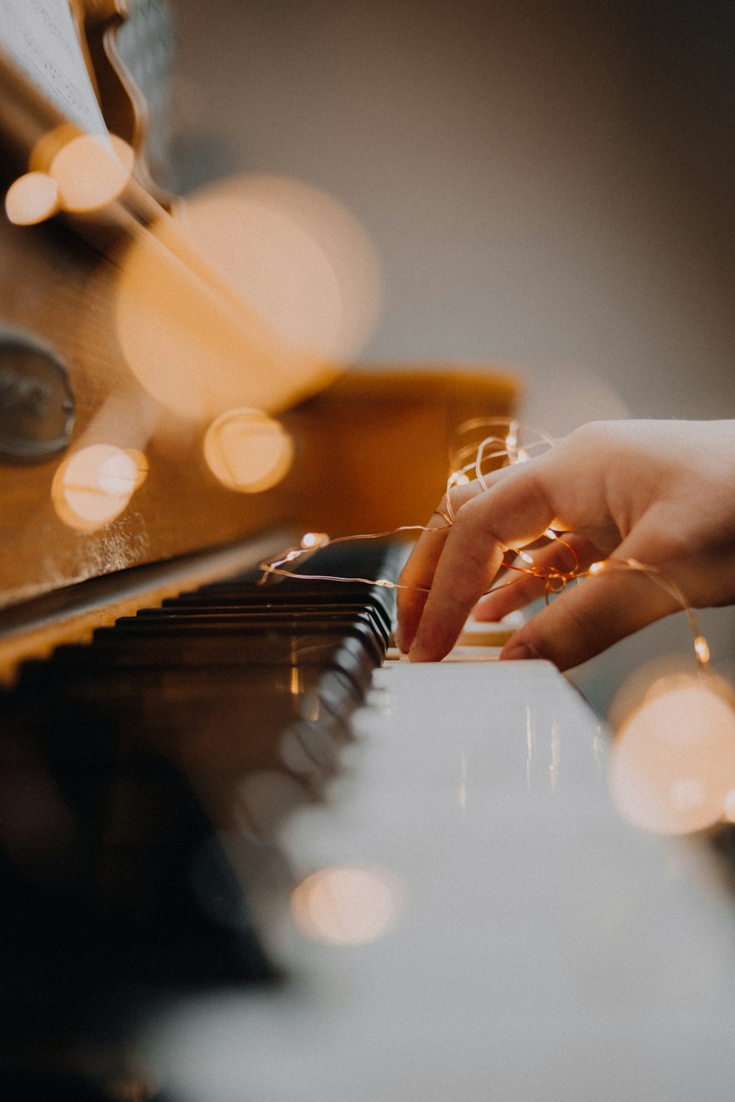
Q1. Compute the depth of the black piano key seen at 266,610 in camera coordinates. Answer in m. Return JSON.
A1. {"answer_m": 0.30}

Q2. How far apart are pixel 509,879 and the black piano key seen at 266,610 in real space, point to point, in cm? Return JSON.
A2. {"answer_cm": 16}

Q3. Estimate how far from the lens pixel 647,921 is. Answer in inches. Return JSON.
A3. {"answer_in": 6}

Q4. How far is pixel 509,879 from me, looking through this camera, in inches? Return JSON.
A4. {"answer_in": 6}

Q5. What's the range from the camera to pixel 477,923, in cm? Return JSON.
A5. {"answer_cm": 16}

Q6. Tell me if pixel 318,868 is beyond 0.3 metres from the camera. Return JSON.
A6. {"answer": false}

